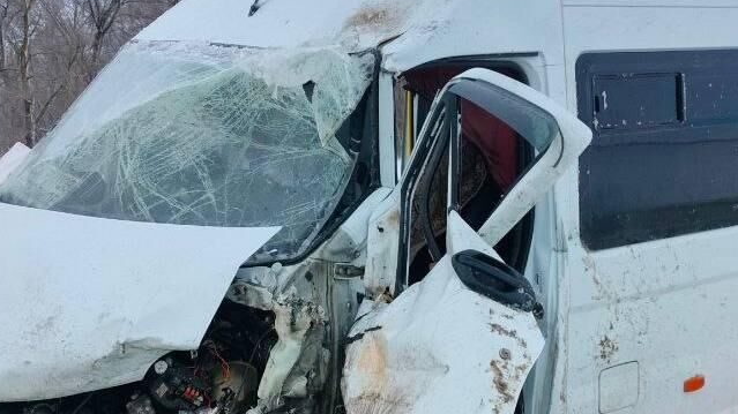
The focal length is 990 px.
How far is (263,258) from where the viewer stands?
11.9 ft

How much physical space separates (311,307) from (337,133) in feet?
2.50

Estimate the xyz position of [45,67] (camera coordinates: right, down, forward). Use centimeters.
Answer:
(-927, -401, 2937)

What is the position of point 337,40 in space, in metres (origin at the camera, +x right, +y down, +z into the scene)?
(-0.12, -0.67, 4.05)

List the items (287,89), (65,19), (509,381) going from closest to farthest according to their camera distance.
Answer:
(509,381), (287,89), (65,19)

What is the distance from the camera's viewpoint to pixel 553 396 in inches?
154

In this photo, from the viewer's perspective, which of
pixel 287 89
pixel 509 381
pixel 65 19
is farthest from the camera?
pixel 65 19

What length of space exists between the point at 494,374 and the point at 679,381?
1.56m

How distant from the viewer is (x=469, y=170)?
155 inches

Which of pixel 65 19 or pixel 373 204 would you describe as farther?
pixel 65 19

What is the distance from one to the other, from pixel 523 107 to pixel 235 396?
1.46 meters

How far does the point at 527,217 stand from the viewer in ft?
12.7

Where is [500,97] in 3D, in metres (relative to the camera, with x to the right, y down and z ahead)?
(0.45, -0.37, 3.36)

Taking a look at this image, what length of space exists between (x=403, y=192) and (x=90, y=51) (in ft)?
85.3

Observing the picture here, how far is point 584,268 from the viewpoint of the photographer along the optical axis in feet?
13.0

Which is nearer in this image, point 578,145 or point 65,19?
point 578,145

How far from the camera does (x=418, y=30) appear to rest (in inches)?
149

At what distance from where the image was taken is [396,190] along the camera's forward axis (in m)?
3.72

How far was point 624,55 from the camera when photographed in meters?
4.15

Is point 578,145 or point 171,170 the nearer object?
point 578,145

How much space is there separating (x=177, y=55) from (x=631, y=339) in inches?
97.0

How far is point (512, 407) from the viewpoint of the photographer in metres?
3.23

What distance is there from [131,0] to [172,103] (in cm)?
2429
